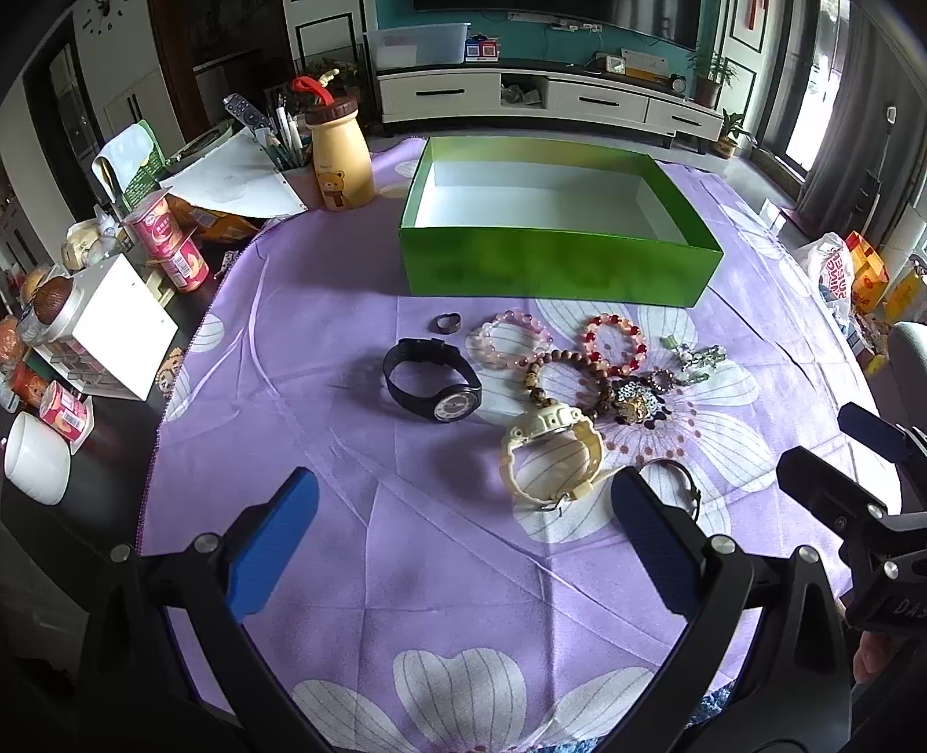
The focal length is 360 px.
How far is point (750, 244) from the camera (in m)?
0.37
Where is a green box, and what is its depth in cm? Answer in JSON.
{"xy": [503, 215], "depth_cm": 37.6}
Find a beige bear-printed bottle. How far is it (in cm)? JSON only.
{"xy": [339, 147], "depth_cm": 33.4}
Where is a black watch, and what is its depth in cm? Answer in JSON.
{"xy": [455, 401], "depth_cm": 22.8}
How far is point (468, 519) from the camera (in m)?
0.21
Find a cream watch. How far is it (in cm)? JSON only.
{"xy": [555, 419], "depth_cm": 19.9}
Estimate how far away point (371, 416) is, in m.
0.24
